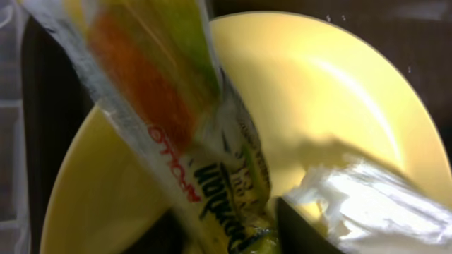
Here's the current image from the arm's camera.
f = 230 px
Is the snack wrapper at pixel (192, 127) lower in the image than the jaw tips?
No.
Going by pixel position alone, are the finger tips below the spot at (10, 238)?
No.
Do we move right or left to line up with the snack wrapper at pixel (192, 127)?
Left.
